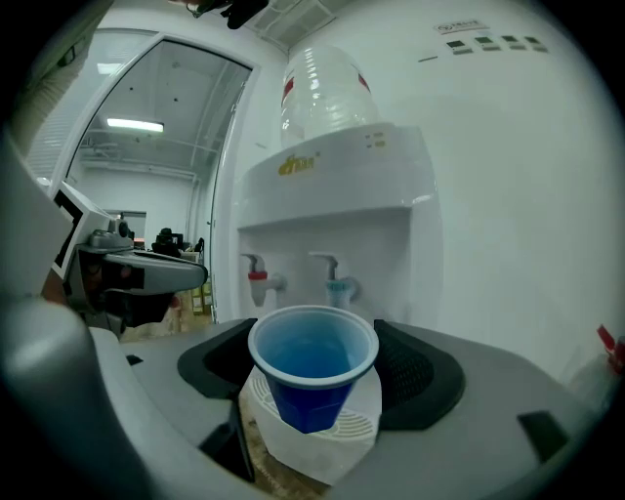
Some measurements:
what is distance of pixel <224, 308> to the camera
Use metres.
About 0.678 m from the camera.
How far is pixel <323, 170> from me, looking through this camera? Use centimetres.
About 15.2 cm from the camera.
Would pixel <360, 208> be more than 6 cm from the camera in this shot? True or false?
True.
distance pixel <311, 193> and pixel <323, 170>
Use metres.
Just about 0.030 m.
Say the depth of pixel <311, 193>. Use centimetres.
Around 16.0 cm.
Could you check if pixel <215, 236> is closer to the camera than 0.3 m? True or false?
False.
